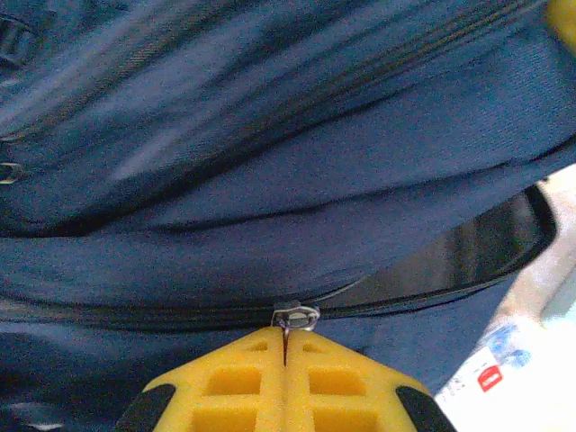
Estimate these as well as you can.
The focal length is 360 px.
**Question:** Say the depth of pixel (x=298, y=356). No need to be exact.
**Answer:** 3 inches

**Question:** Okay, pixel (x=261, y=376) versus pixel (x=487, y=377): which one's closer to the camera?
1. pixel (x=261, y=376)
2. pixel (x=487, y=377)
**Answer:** 1

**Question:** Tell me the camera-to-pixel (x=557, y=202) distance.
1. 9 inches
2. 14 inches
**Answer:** 2

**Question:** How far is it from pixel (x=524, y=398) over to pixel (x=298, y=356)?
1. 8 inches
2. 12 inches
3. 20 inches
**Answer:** 2

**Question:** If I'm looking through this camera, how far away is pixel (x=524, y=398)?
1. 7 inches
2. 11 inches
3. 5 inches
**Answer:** 2

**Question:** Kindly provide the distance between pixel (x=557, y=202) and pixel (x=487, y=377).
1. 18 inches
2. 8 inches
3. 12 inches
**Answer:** 2

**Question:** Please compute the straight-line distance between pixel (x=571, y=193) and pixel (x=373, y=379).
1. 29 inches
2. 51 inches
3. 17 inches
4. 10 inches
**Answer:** 3

